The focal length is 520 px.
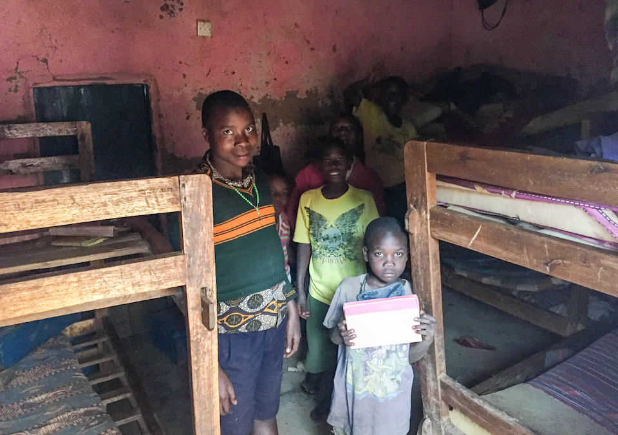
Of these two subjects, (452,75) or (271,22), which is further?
(452,75)

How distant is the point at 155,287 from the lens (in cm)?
147

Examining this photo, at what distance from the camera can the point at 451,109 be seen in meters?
4.48

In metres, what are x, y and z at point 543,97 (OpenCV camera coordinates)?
(1.94, -0.99, 4.34)

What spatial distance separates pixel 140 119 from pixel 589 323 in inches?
131

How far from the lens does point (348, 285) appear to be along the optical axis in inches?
82.8

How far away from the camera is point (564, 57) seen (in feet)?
15.0

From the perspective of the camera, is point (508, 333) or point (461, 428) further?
point (508, 333)

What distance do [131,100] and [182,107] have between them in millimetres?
385

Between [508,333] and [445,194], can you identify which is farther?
[508,333]

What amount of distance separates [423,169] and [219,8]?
2786mm

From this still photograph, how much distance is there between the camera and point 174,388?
125 inches

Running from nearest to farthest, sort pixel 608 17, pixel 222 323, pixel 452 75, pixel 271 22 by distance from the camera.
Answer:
1. pixel 222 323
2. pixel 608 17
3. pixel 271 22
4. pixel 452 75

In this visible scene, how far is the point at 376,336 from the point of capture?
6.23ft

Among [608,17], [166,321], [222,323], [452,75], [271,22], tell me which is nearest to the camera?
[222,323]

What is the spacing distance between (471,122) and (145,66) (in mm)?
2569

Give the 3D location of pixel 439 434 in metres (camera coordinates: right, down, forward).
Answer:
(0.55, 0.91, 2.19)

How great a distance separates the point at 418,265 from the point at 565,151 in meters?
1.65

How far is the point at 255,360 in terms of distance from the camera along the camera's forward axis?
79.1 inches

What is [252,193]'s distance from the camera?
6.50 feet

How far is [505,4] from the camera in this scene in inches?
194

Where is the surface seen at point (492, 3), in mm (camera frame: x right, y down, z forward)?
(1764, -2051, 5016)

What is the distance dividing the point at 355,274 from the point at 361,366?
64 cm
